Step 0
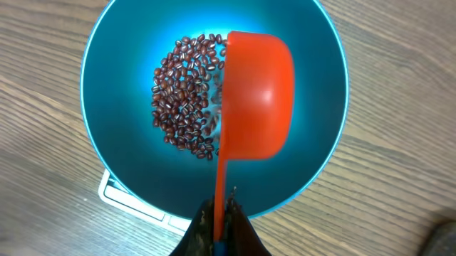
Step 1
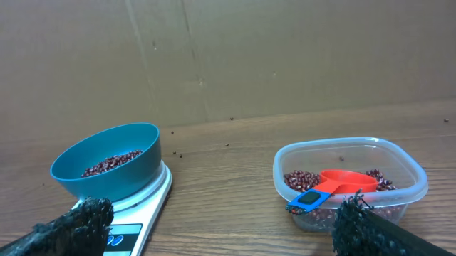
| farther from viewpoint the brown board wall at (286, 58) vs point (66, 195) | brown board wall at (286, 58) |
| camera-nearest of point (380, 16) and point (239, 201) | point (239, 201) |
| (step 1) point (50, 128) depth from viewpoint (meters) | 0.752 |
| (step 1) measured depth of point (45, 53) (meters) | 0.640 |
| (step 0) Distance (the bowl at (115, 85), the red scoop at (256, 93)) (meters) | 0.124 |
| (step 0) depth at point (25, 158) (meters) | 0.250 |
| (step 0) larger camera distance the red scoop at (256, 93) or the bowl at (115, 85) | bowl |
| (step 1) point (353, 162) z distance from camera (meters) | 0.328 |
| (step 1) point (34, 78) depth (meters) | 0.680 |
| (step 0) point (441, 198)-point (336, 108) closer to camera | point (336, 108) |
